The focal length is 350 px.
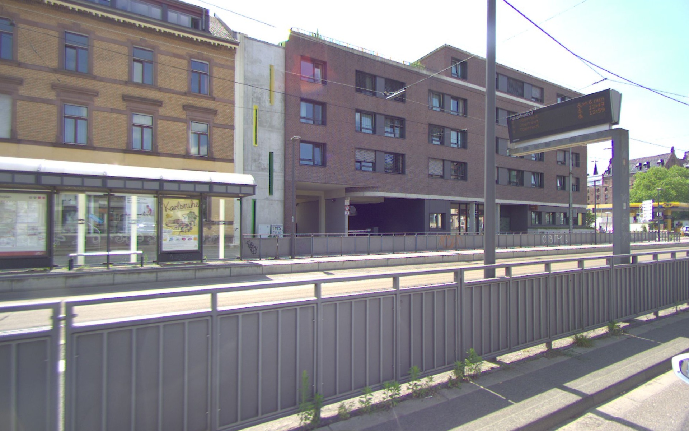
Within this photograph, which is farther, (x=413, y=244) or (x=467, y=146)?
(x=467, y=146)

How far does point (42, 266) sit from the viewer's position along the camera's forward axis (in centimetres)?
1032

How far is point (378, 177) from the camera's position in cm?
2830

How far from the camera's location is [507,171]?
37.4 metres

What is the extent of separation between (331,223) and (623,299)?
88.1ft

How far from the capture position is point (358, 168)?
27253 mm

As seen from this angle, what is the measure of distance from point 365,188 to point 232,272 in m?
18.4

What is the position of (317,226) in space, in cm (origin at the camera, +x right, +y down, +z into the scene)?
(-271, 75, 3271)

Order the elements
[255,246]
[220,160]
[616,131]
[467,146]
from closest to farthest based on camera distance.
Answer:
[616,131] < [255,246] < [220,160] < [467,146]

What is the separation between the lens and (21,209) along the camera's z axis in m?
10.1

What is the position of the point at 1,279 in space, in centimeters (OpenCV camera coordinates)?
(-804, 138, 822)

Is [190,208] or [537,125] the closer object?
[537,125]

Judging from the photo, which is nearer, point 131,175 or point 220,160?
point 131,175

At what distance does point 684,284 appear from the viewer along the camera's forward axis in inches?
243

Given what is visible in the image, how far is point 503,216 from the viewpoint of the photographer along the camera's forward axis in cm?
4056

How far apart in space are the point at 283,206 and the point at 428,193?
44.0 feet

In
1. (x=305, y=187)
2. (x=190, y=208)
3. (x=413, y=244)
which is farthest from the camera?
(x=305, y=187)

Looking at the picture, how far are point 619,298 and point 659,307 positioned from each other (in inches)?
62.2

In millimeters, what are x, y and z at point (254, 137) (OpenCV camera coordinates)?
(-6178, -5201, 23670)

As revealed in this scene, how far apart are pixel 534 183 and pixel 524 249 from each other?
24858mm

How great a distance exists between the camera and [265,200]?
78.3 feet

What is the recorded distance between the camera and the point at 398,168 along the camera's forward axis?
1181 inches

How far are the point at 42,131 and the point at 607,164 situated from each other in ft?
76.4
